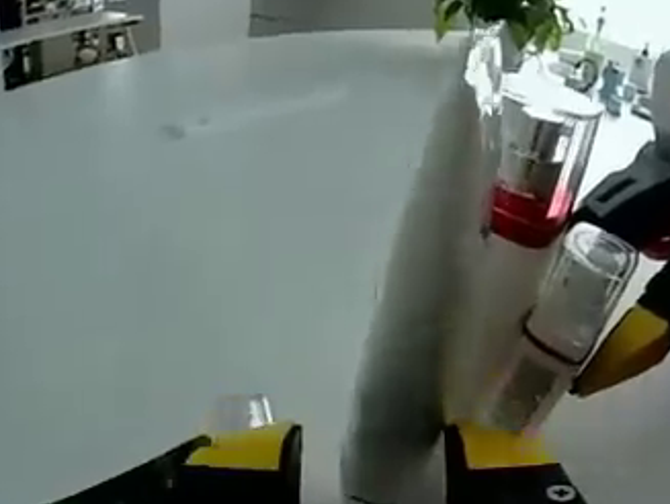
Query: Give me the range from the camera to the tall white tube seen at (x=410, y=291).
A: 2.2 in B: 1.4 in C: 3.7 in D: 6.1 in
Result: C
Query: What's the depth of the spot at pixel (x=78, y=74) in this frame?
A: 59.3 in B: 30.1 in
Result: B
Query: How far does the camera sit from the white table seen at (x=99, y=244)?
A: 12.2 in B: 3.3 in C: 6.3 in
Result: A
